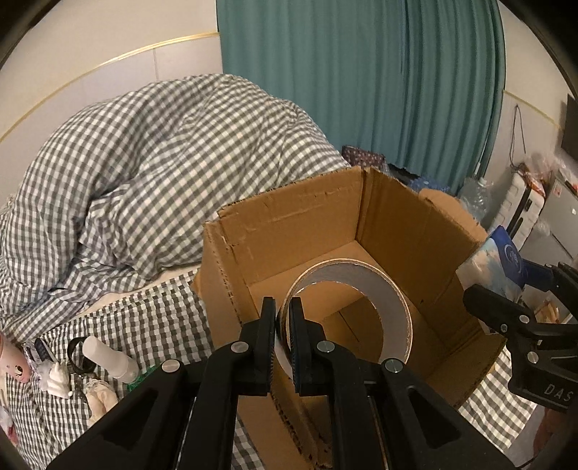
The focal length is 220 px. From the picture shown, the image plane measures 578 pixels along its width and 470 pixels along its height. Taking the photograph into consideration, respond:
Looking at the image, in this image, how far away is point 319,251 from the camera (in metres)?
0.362

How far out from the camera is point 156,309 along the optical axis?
1.074ft

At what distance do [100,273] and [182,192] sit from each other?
24.7 centimetres

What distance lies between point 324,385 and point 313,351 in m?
0.015

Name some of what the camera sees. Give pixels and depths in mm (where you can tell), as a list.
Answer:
- open cardboard box (289,224): 301 mm
- heaped checked duvet (162,152): 306 mm
- tape roll (393,307): 131 mm
- white bottle (104,358): 192 mm
- pink bottle (14,365)
- white figurine (56,376)

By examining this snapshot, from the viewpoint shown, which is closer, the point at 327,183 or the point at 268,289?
the point at 327,183

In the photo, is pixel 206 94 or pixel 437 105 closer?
pixel 206 94

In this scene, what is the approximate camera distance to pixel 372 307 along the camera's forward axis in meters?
0.296

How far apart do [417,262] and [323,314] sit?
15.1cm

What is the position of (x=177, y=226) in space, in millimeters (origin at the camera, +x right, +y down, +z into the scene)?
(-155, -31, 308)

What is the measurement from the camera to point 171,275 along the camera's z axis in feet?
1.202

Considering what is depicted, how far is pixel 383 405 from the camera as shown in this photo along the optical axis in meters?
0.054

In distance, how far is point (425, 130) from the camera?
4.889 feet

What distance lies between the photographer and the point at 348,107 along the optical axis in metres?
1.413

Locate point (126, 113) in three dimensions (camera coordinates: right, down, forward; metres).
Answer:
(-0.245, -0.213, 0.242)

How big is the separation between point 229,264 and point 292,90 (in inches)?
52.89

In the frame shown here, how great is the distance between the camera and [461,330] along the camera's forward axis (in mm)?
200
